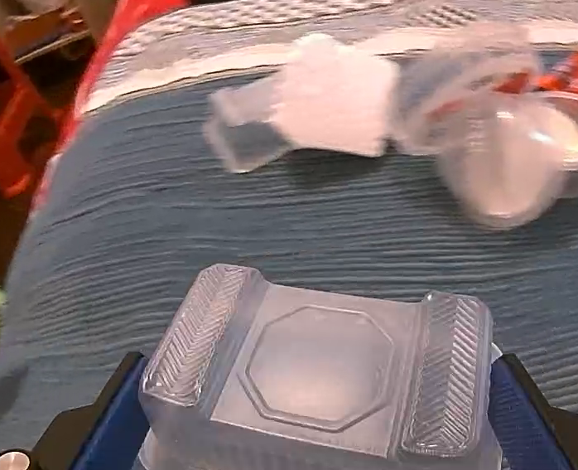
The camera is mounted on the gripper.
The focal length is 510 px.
* **viewer distance to point <110, 40>:** 596 mm.
* **point <143, 11> depth estimate:** 593 mm.
* **closer: point <382, 406> or point <361, 223>:** Point <382, 406>.
* **more distant: point <379, 320> or point <521, 251>:** Point <521, 251>.
* **measured distance point <143, 11> to point <521, 251>:** 558 mm.
* **dist point <427, 128> to point <382, 406>:** 166 mm.
